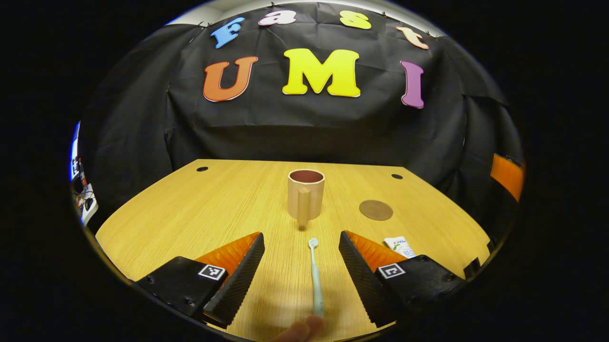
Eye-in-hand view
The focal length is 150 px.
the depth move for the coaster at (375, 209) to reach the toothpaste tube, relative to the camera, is closer
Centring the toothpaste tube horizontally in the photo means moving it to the left.
